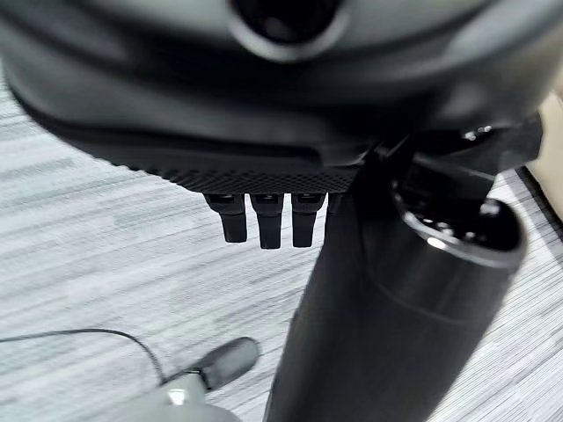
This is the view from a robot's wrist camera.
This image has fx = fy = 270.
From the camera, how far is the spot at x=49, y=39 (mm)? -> Its depth is about 42 millimetres.
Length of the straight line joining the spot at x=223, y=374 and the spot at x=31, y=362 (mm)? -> roughly 370 millimetres
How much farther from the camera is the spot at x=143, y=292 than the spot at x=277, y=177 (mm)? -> Estimated 499 millimetres.
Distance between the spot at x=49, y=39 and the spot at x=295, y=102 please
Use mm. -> Estimated: 41 millimetres.
